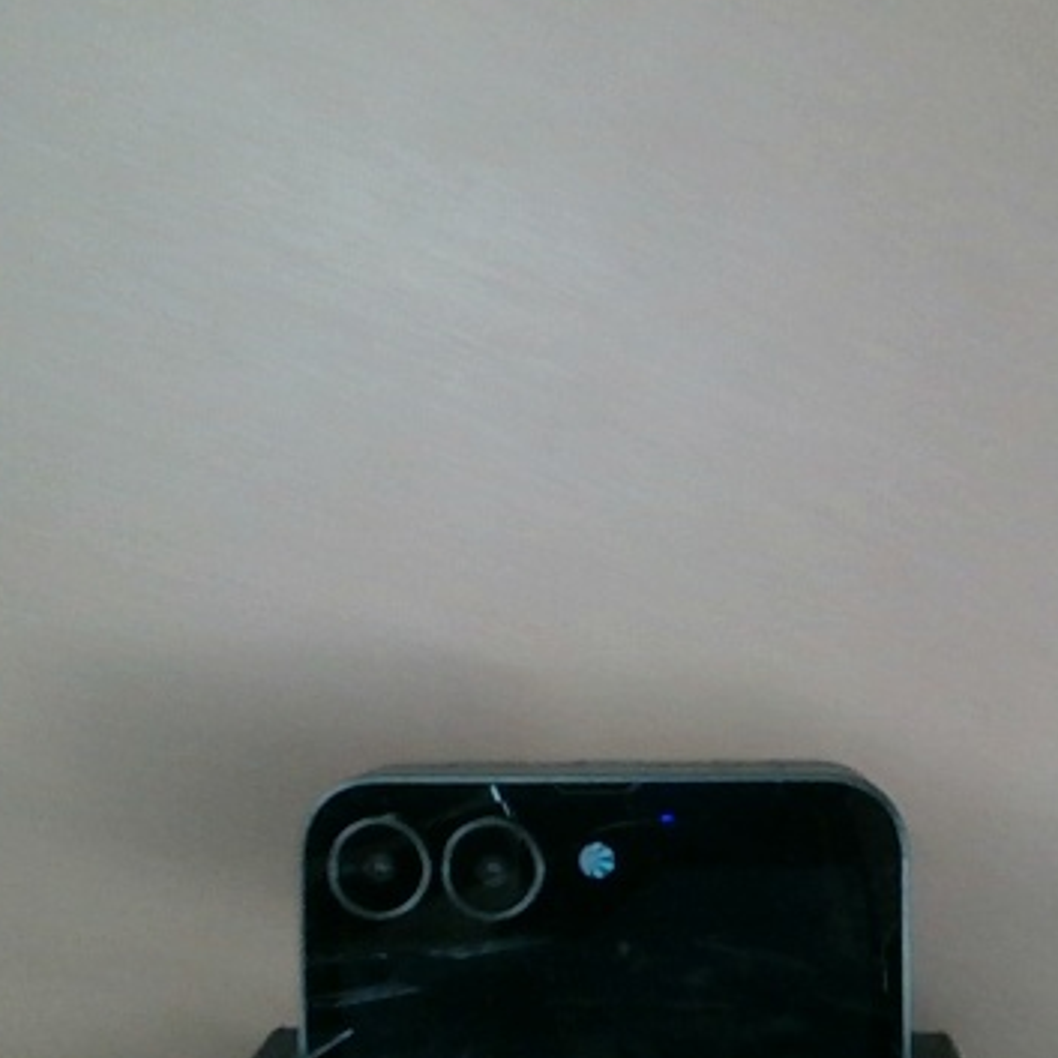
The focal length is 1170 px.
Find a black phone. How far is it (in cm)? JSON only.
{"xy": [603, 996], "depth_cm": 13.2}
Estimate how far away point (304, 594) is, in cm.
19.6
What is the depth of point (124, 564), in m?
0.193
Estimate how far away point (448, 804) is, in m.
0.132
